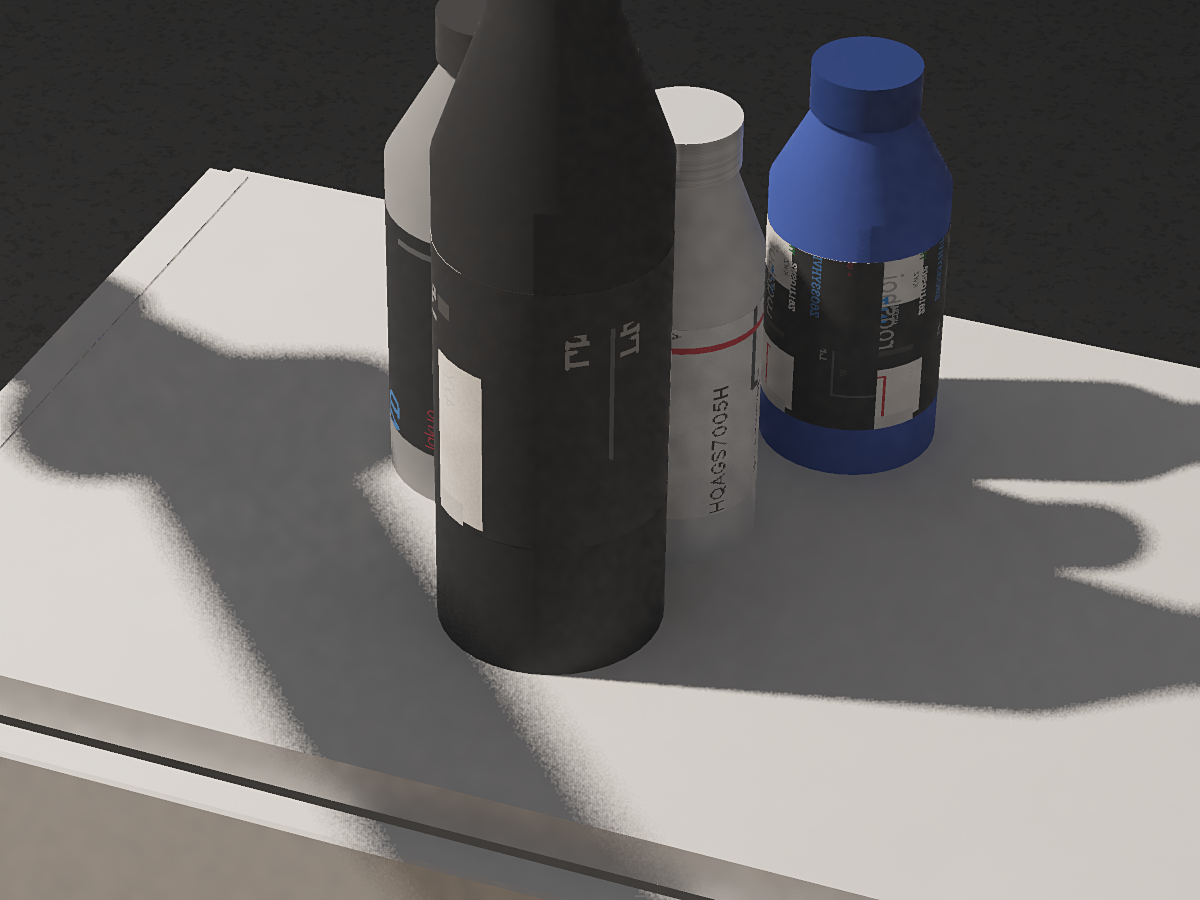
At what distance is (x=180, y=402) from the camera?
1.05 m

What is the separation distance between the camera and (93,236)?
3.27 m

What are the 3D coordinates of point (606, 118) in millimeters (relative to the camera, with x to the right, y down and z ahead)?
(2, -78, 871)

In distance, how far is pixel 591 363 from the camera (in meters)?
0.90

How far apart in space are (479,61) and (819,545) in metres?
0.19

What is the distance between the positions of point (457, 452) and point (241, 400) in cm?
14.6

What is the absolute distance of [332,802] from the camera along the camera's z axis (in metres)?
1.15

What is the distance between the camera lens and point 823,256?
990 mm

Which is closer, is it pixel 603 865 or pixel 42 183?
pixel 603 865

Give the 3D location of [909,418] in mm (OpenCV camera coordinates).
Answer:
(86, -9, 1023)

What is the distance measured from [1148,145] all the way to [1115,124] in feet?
0.15

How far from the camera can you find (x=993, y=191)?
132.10 inches

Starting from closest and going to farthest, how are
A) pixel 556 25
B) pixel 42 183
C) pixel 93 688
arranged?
pixel 556 25 → pixel 93 688 → pixel 42 183

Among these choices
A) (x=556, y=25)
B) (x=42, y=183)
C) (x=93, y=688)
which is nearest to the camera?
(x=556, y=25)

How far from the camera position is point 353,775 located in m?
0.92

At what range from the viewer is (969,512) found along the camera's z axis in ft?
3.33

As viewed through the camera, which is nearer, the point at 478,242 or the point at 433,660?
the point at 478,242

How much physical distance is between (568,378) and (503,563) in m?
0.06

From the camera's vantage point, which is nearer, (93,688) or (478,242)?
(478,242)

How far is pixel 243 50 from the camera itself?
3560 millimetres

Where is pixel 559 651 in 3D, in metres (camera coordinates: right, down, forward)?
(-0.010, 0.052, 0.947)

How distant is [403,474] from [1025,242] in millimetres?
2310

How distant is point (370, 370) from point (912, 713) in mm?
214
